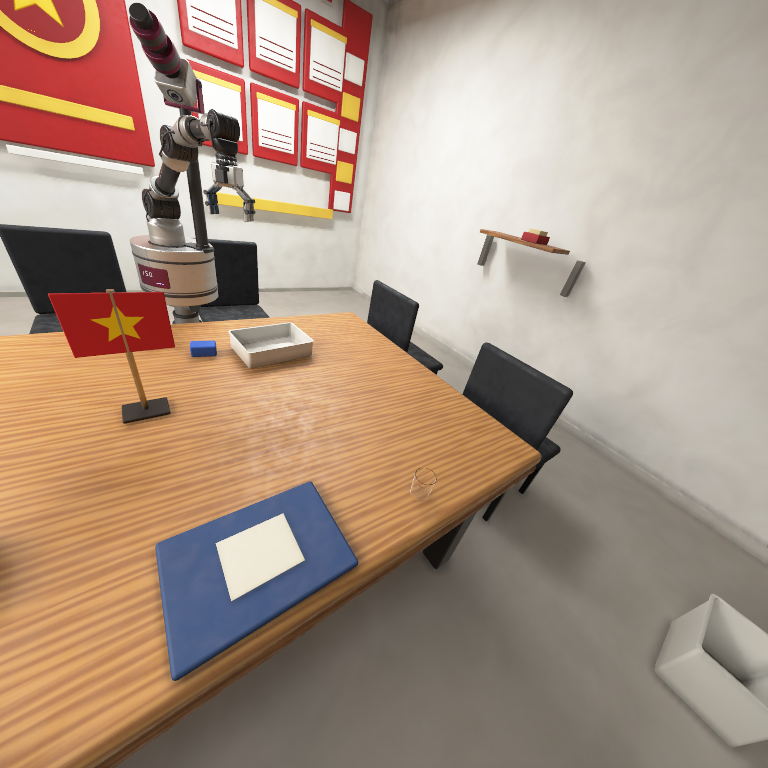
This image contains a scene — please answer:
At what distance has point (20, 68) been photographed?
7.542ft

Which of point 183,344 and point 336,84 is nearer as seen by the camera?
point 183,344

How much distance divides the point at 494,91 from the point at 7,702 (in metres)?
4.15

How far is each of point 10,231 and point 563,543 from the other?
3597mm

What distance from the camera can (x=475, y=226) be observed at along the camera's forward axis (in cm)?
312.6

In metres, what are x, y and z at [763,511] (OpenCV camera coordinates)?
(2.412, 0.811, 1.920)

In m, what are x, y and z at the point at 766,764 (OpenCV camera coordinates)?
(1.437, 1.429, 1.135)

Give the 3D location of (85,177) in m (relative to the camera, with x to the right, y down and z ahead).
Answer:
(-2.794, -1.933, 2.827)

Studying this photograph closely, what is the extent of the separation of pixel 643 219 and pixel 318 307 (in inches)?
133.63

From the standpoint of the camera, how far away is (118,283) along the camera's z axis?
6.762ft

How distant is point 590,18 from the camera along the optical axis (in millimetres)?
2116

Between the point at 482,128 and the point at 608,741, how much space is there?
4.13 m

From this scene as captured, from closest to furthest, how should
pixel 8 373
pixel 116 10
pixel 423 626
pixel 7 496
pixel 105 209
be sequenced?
pixel 7 496 < pixel 8 373 < pixel 423 626 < pixel 116 10 < pixel 105 209

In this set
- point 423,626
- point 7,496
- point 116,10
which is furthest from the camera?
point 116,10

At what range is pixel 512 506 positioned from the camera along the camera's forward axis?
6.307 ft

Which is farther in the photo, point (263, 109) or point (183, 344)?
point (263, 109)

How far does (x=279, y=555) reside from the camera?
66.5cm

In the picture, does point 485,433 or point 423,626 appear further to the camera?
point 423,626

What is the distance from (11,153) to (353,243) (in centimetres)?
344.4

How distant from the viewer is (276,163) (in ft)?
11.88

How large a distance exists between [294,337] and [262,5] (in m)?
3.60

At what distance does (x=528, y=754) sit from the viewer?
1.04m

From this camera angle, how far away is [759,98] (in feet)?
5.38
